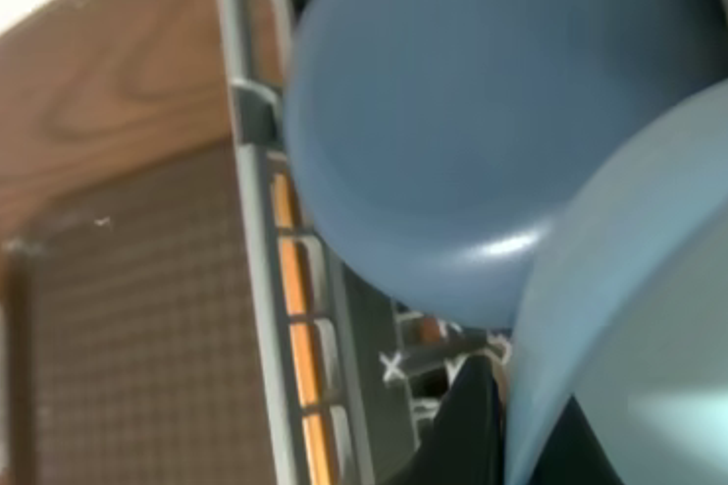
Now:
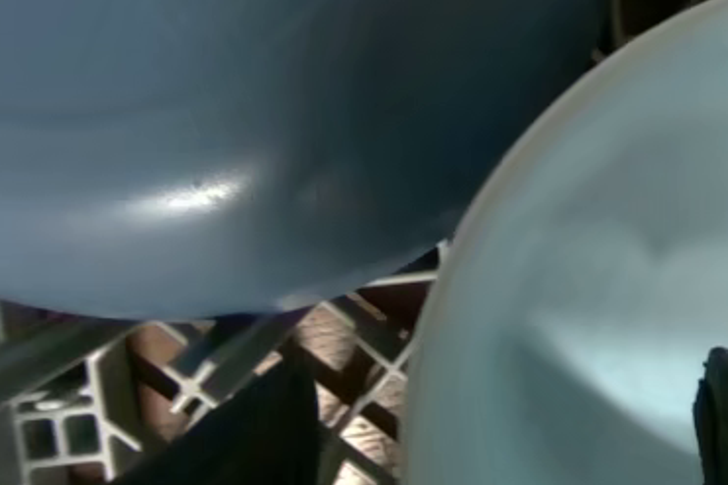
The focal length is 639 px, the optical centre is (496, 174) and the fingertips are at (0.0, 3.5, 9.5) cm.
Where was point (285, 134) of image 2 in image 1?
[530, 218]
